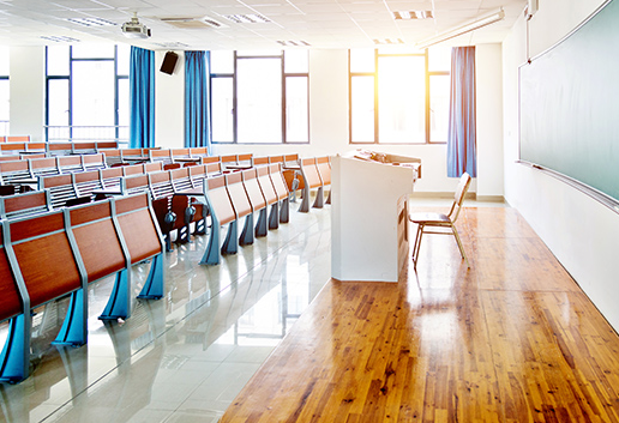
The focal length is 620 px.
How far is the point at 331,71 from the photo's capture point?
42.2ft

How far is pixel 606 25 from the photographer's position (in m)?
3.45

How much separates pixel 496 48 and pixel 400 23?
3017mm

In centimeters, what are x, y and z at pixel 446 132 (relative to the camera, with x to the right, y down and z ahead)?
(282, -163, 1262)

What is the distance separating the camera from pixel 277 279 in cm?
537

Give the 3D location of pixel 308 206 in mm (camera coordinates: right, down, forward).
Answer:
(-9, -78, 10002)

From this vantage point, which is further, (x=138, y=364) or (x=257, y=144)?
(x=257, y=144)

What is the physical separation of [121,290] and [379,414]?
7.31 feet

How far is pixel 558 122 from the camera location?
5251 mm

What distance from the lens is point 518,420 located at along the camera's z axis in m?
2.62

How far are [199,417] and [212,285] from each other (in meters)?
2.47

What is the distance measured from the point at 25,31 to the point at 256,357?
10258 mm

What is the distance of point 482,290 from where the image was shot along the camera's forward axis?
16.0 feet

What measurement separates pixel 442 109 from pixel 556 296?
27.9 feet

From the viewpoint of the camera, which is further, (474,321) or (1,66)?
(1,66)

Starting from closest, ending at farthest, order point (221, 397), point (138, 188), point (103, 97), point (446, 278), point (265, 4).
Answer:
1. point (221, 397)
2. point (446, 278)
3. point (138, 188)
4. point (265, 4)
5. point (103, 97)

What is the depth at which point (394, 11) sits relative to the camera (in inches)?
343

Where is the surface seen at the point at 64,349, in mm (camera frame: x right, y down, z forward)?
(-1423, 800, 3631)

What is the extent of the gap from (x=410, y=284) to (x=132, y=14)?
648 centimetres

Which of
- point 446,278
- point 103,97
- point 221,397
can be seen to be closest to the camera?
point 221,397

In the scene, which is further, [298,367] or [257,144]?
[257,144]

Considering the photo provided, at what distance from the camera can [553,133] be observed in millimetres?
5567

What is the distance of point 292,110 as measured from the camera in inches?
526
